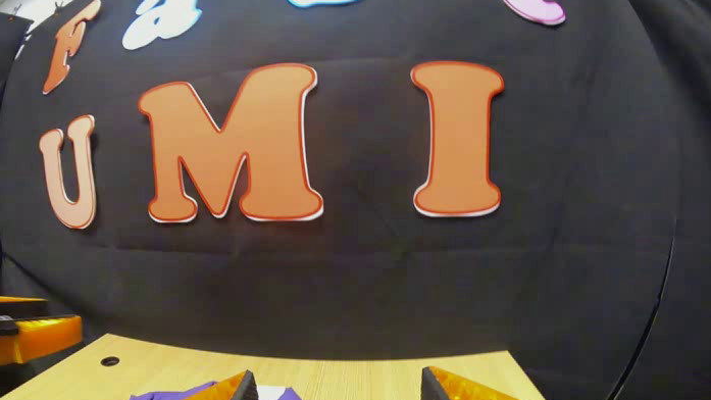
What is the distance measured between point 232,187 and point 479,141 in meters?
0.453

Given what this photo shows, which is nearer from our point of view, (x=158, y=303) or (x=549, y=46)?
(x=549, y=46)

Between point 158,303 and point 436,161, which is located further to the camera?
point 158,303

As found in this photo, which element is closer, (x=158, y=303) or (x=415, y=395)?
(x=415, y=395)

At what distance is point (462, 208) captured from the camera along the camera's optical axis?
0.569m

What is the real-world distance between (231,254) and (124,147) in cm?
35.7

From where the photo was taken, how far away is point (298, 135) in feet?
1.803

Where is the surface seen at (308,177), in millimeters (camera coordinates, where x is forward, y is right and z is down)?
(565, -80, -46)

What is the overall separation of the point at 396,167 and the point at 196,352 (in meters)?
0.675

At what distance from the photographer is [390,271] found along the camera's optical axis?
0.605 meters

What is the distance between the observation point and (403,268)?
0.602 meters

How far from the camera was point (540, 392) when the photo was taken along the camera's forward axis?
638 mm

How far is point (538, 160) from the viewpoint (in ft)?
1.803

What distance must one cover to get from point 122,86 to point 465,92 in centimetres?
69.9

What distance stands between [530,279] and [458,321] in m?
0.187

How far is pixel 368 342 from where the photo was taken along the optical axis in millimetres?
646

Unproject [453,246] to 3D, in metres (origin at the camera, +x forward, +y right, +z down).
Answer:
(0.589, 0.184, 0.094)

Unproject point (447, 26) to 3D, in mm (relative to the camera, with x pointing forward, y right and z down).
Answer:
(513, 174, -368)

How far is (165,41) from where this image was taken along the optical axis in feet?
1.770

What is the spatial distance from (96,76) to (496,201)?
3.080ft

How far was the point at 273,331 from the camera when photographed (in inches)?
25.43
